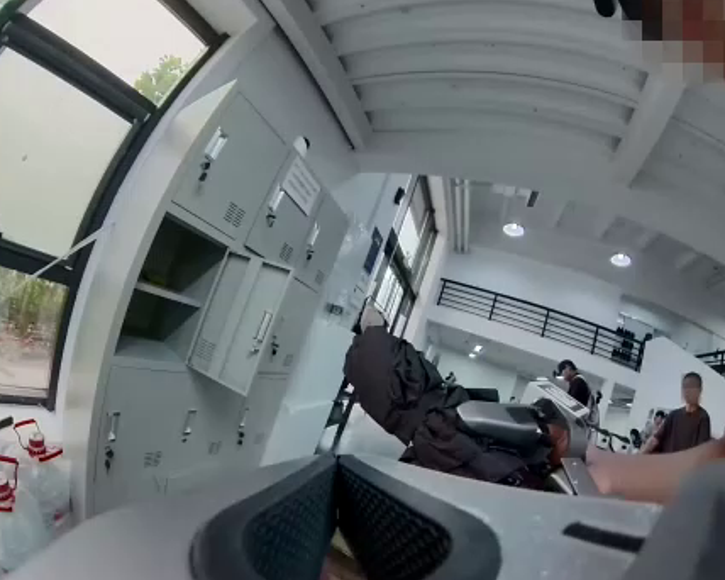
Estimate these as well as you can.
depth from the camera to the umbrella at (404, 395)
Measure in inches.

It's 8.7 inches away.

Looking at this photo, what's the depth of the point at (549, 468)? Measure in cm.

Somewhere near 18.4 centimeters.

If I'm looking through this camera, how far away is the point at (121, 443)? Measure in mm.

Roughly 481 millimeters from the viewpoint.

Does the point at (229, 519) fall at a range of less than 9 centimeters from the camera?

Yes

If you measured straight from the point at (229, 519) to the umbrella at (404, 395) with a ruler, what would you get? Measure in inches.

It comes to 7.7 inches.

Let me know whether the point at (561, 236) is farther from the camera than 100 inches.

Yes

